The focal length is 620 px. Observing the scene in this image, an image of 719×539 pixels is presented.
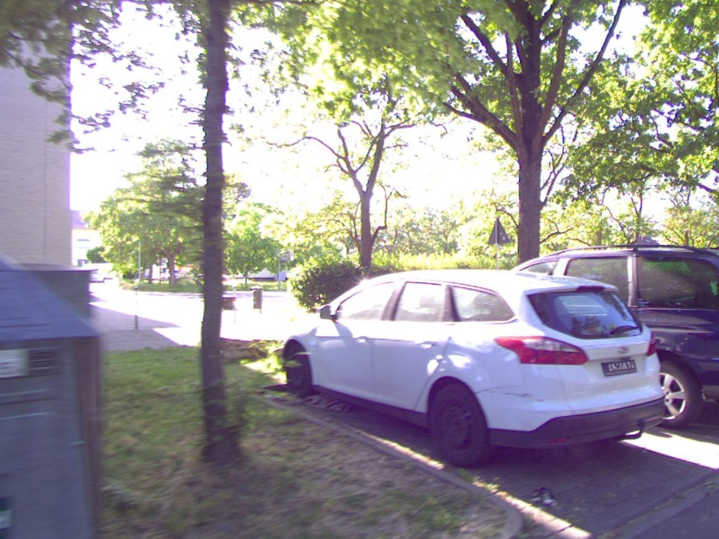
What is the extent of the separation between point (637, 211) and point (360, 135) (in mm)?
17038

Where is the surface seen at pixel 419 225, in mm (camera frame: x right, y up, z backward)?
(6690, 4682, -67911)

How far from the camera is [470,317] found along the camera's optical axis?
4.87m

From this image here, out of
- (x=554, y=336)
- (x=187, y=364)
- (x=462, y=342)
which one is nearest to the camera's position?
(x=554, y=336)

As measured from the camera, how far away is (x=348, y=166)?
20.1m

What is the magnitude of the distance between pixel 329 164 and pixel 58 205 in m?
8.29

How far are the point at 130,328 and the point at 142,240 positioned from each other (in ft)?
122

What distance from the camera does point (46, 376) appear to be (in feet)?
24.6

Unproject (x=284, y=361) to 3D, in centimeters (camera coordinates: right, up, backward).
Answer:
(-85, -102, -729)

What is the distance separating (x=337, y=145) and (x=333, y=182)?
302cm

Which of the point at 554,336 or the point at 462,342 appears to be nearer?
the point at 554,336

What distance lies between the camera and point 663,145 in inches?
841

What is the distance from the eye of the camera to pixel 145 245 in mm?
54682

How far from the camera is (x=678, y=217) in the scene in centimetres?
3309

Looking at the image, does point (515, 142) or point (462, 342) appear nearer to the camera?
point (462, 342)

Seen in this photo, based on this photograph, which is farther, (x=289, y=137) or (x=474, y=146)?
(x=474, y=146)

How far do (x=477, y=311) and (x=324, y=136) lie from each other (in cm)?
1756

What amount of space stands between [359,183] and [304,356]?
46.0 feet

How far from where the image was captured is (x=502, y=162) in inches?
1051

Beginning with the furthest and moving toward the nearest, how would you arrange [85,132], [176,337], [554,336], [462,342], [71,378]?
[176,337]
[85,132]
[71,378]
[462,342]
[554,336]

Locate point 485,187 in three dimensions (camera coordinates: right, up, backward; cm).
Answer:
(492, 309, -2367)

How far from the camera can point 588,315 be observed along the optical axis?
14.6ft

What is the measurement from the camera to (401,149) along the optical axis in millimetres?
23623
